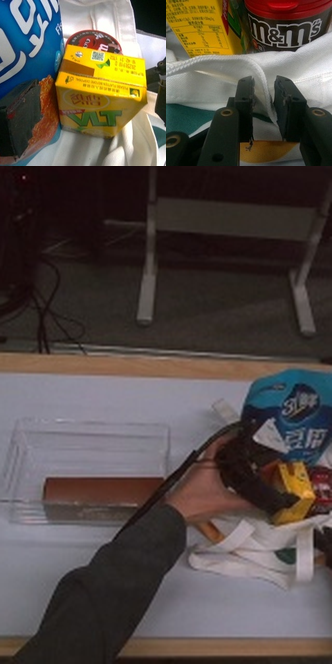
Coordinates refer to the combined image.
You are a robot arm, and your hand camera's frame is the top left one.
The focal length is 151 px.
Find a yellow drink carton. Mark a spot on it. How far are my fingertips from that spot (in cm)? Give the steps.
Where the fingertips would meet: at (97, 93), depth: about 11.4 cm
Yellow drink carton: at (100, 95), depth: about 10.3 cm
Forward = object depth - fingertip depth = 10.3 - 11.4 = -1.1 cm
Right of the fingertips: about 0.1 cm
Down from the fingertips: about 0.1 cm
Straight-line distance = sqrt(forward^2 + right^2 + down^2) = sqrt((-1.1)^2 + 0.1^2 + 0.1^2) = 1.1 cm
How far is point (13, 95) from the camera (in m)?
0.067
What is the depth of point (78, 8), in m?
0.220
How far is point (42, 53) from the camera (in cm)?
9.3
